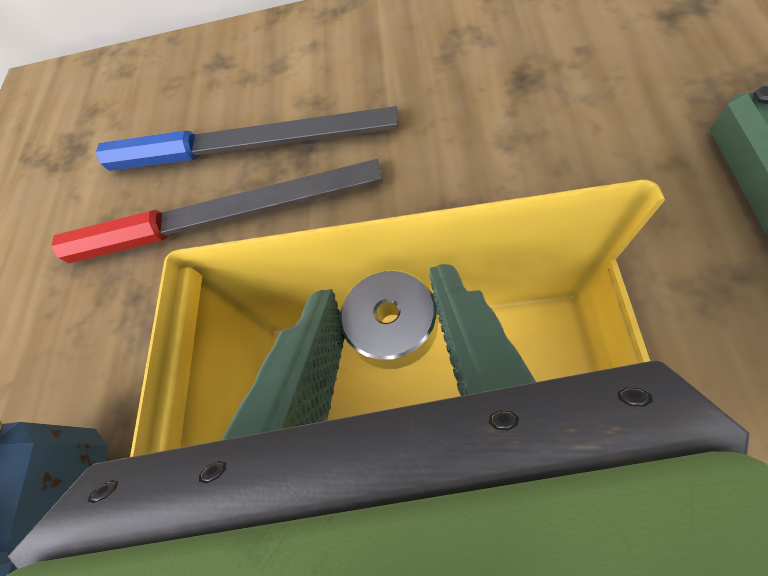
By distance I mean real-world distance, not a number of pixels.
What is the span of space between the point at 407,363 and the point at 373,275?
0.044 m

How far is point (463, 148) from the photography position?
35.5 centimetres

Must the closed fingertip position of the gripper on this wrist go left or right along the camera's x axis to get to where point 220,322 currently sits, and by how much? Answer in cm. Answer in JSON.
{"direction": "left", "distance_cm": 9.9}

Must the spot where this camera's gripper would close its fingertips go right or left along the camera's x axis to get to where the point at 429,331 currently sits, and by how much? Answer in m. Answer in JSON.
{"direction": "right", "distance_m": 0.018}

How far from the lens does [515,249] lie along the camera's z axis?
0.222 meters

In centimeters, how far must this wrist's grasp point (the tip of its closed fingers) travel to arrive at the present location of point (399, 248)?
3.9

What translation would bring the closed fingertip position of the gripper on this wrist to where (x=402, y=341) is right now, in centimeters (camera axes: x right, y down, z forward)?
(0.7, 1.6, -1.4)

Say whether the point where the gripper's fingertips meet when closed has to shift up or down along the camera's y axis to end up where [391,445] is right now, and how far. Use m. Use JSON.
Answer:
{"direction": "down", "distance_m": 0.020}

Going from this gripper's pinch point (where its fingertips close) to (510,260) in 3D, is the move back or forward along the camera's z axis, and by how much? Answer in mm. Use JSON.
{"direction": "forward", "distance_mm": 47}

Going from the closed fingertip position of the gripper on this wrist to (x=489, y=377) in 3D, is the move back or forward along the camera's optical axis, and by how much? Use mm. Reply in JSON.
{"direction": "back", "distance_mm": 92}

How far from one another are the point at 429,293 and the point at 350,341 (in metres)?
0.041

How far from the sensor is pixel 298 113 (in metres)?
0.407

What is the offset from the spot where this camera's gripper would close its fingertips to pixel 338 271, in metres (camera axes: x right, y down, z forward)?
(-0.027, -0.016, 0.046)

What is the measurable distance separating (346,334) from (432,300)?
4.1 centimetres

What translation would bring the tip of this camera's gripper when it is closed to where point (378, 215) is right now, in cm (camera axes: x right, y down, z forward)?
(-0.6, -6.8, 15.7)

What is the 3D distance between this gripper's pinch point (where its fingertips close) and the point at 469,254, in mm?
65

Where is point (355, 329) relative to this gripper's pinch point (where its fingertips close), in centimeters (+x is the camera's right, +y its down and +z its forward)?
(-1.4, 1.2, -0.8)

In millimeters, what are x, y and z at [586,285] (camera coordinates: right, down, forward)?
(131, -2, 260)

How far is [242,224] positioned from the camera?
363mm

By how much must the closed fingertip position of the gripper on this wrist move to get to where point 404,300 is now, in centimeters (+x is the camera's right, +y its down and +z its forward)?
(0.8, -0.1, -0.5)
